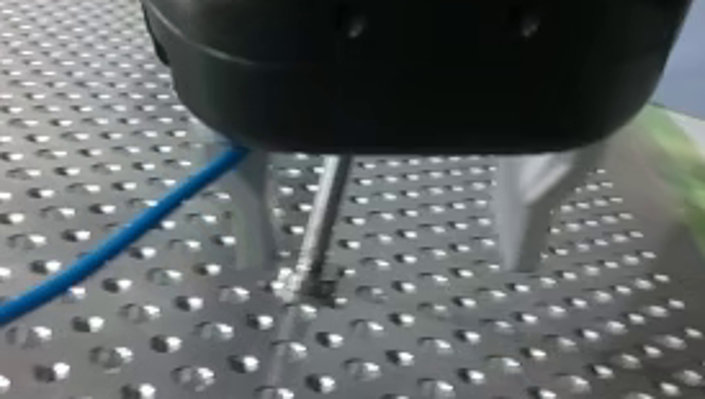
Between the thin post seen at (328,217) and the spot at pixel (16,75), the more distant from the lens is the spot at pixel (16,75).
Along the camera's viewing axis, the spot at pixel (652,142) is 0.505 m out.
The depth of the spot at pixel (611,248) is 0.322 m.
